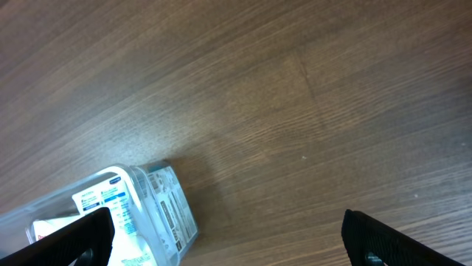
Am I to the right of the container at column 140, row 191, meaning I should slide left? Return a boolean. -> True
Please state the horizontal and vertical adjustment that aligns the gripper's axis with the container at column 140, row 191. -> Left 0.095 meters; down 0.083 meters
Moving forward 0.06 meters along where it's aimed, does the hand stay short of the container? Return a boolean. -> True
